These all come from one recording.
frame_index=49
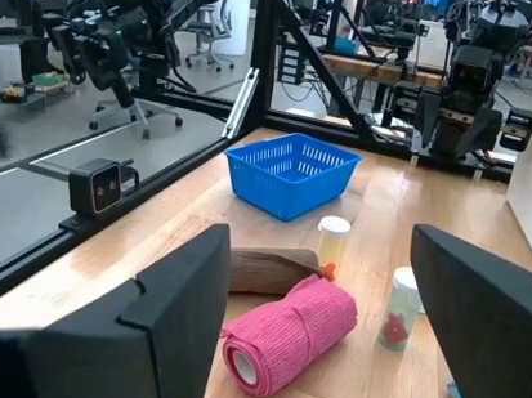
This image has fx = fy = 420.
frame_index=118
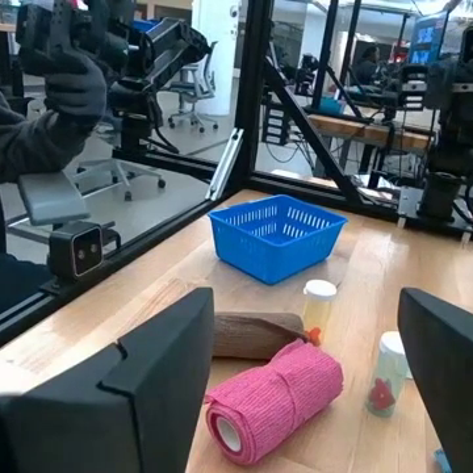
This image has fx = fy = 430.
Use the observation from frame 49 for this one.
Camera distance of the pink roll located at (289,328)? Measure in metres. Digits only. 0.262
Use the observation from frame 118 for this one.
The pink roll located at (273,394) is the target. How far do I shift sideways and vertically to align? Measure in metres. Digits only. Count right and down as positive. [-0.010, 0.128]
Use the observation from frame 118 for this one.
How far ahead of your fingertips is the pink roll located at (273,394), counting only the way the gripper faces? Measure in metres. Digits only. 0.114
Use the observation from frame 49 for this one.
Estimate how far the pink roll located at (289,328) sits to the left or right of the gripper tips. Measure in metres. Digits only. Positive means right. -0.010
